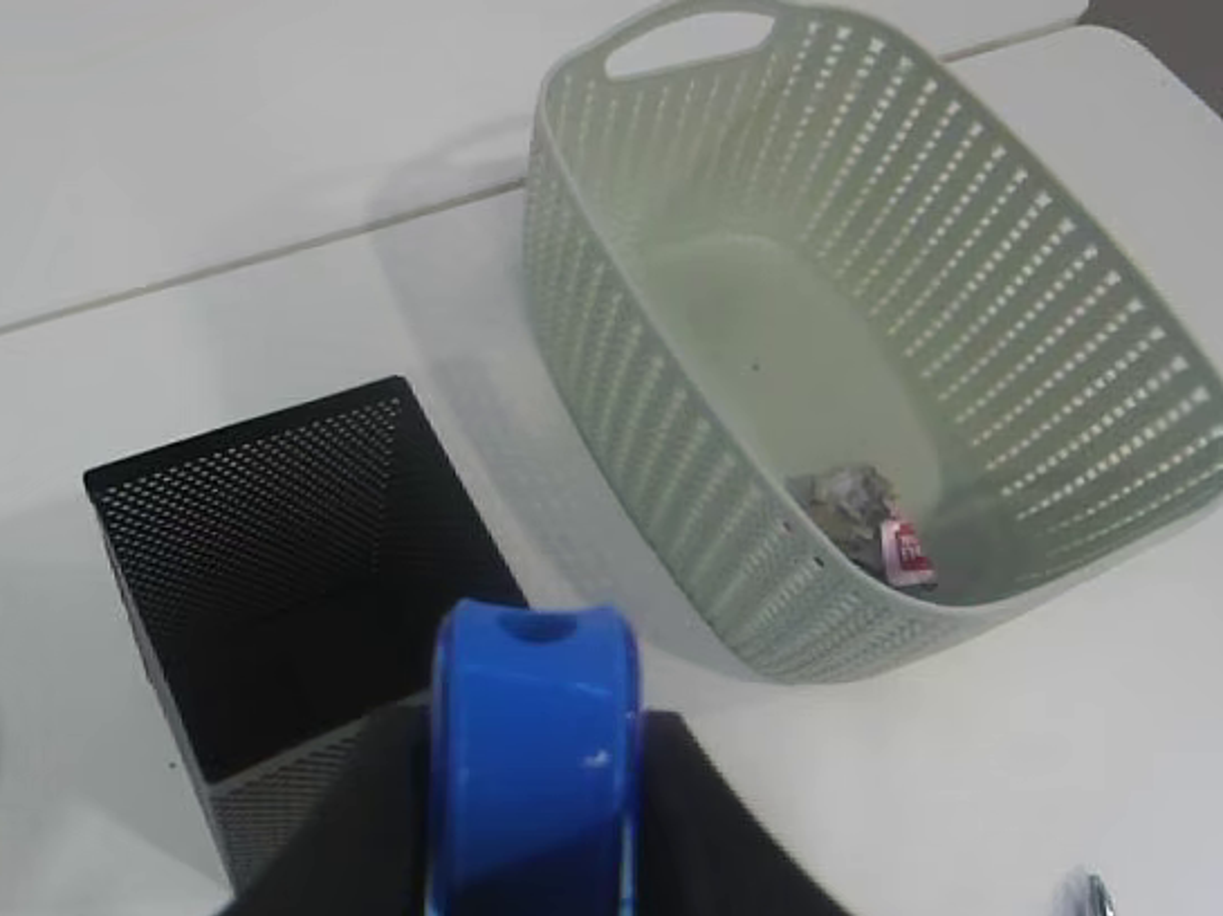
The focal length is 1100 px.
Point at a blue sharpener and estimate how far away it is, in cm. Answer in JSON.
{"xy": [528, 843], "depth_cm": 9.6}
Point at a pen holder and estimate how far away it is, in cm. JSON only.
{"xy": [270, 564], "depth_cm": 29.2}
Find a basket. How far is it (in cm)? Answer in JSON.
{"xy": [865, 337], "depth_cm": 43.2}
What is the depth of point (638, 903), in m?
0.11
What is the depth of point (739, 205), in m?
0.44
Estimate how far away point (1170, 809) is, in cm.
35.1
